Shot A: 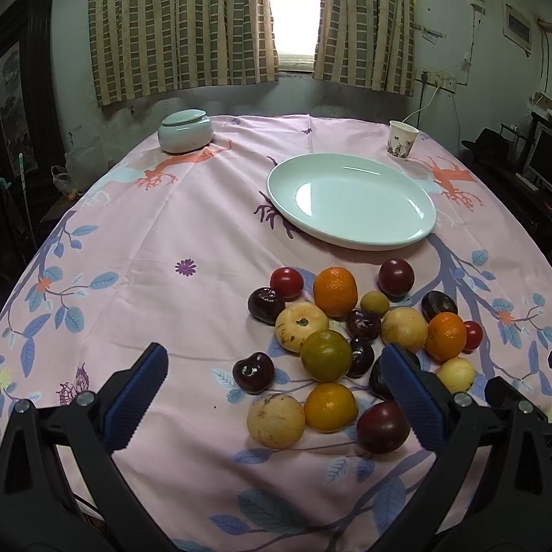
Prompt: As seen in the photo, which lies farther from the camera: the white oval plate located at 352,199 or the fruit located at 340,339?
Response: the white oval plate

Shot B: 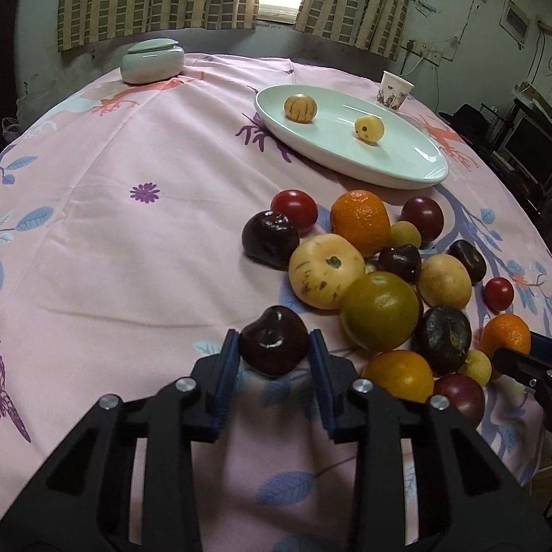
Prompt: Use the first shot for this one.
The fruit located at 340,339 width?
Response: 36 mm

